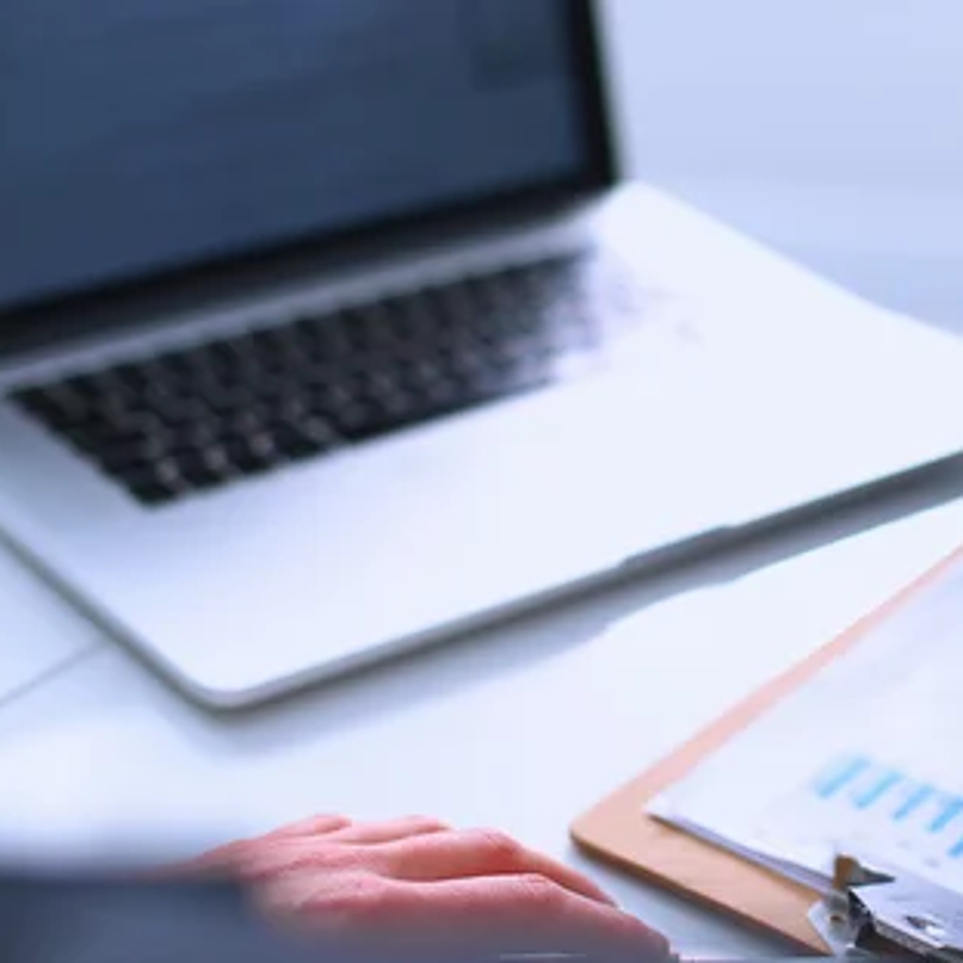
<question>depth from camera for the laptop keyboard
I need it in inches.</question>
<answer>The camera is 47.6 inches from the laptop keyboard.</answer>
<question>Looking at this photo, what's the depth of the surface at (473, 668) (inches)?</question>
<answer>It's about 42.9 inches away.</answer>
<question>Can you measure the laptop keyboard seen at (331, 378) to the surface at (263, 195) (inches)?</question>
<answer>Looks like 4.0 inches.</answer>
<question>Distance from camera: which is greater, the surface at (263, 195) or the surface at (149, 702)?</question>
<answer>The surface at (263, 195) is further.</answer>
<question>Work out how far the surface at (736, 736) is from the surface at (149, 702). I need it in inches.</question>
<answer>Somewhere around 8.4 inches.</answer>
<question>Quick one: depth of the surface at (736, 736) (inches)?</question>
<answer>Close to 41.5 inches.</answer>
